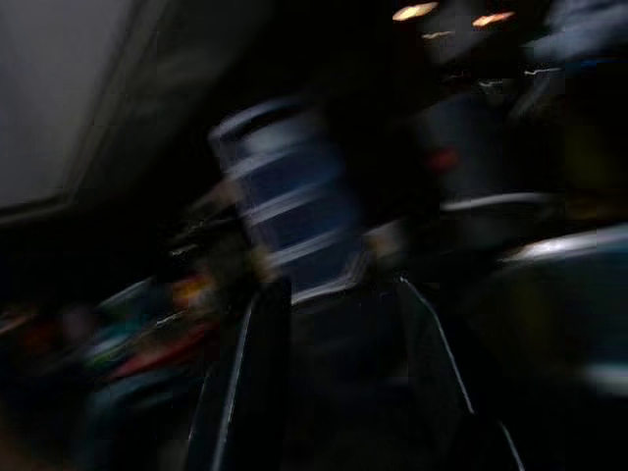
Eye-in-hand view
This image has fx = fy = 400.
Relative to the camera, the spot at (333, 296) sits at a depth of 30 inches.
Relative to the camera, the spot at (148, 353) sits at a depth of 34 inches.
Relative to the camera, the spot at (294, 263) sits at a depth of 33 inches.
Relative to the camera, the spot at (530, 242) sits at a depth of 23 inches.
Relative to the camera, the spot at (143, 130) sits at a depth of 40 inches.
Relative to the camera, the spot at (276, 297) sits at a depth of 4 inches.
From where the picture was taken, the spot at (473, 114) is about 23 inches away.
